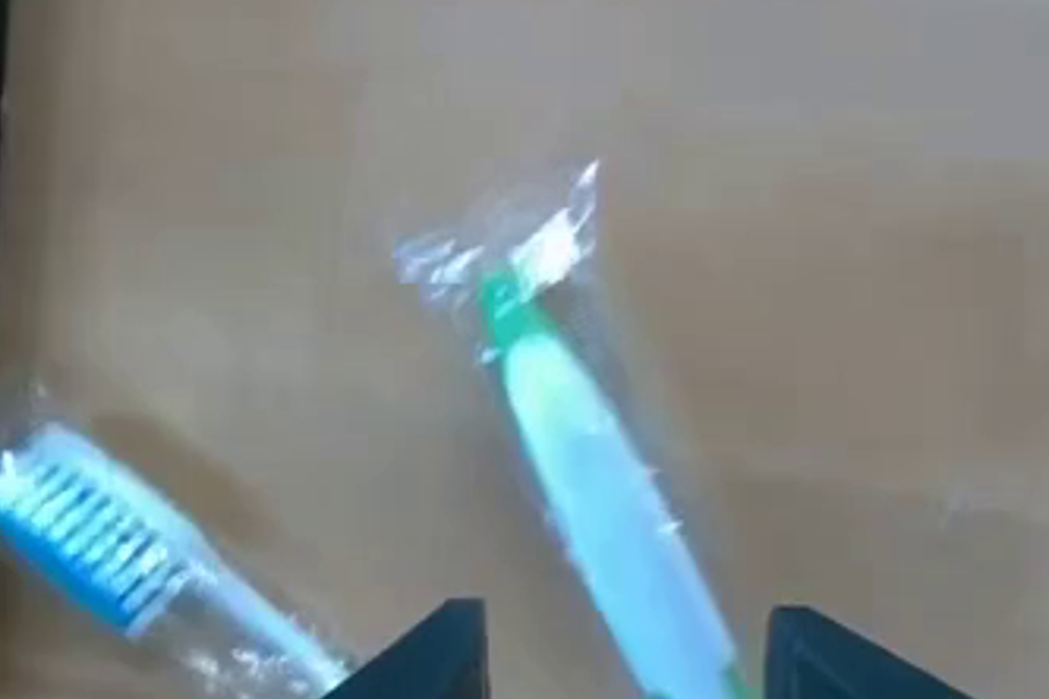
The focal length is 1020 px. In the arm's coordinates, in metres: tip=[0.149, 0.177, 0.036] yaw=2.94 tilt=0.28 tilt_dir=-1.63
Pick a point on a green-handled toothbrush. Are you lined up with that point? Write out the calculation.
Green-handled toothbrush: pixel (606, 505)
Going straight down, the gripper lands at: (610, 604)
Offset right in the image ≈ 0.000 m
Offset up in the image ≈ 0.014 m
Image right, in the arm's axes = (cos(yaw), sin(yaw)) = (cos(2.94), sin(2.94)) = (-0.980, 0.200)
Image up, in the arm's axes = (-sin(yaw), cos(yaw)) = (-0.200, -0.980)
Move = offset right × image right + offset up × image up = 0.000 × (-0.980, 0.200) + 0.014 × (-0.200, -0.980) = (-0.003, -0.014) m
New position = tip + move = (0.149, 0.177) + (-0.003, -0.014) = (0.146, 0.163) m
Distance to move = √((-0.003)² + (-0.014)²) = 0.014 m
Lined up (within 0.02 m)? 0.014 < 0.02, so yes
